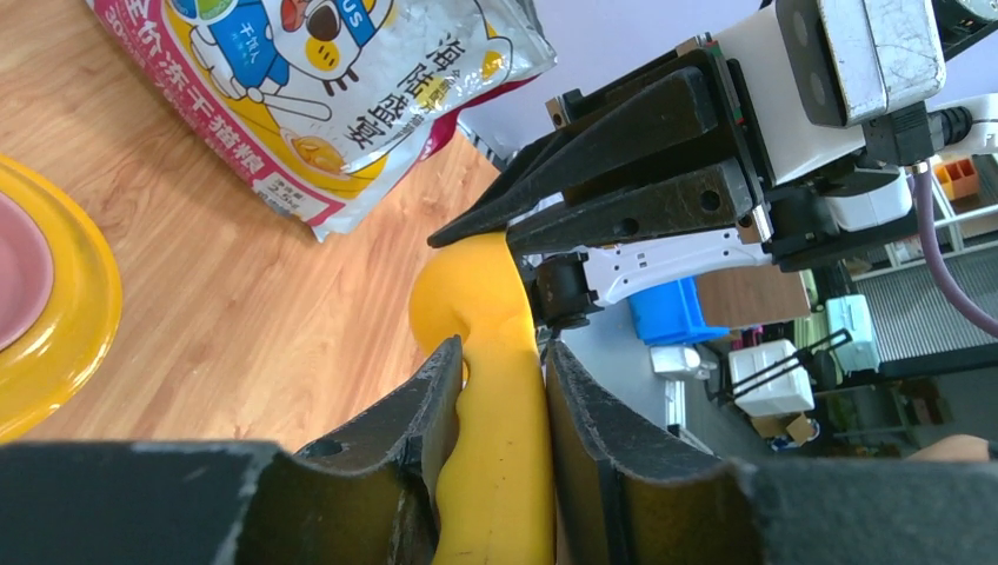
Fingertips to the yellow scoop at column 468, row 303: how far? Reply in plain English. Close to 0.9 inches.
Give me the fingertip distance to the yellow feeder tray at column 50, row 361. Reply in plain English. About 12.6 inches from the yellow feeder tray.
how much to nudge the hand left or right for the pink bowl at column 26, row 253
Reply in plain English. Close to 11.5 inches to the left.
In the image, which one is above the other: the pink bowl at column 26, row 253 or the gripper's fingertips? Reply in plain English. In the image, the pink bowl at column 26, row 253 is above the gripper's fingertips.
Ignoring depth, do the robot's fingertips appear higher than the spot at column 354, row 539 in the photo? Yes.
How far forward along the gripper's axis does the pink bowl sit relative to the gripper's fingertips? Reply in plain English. About 5.0 inches, forward only.
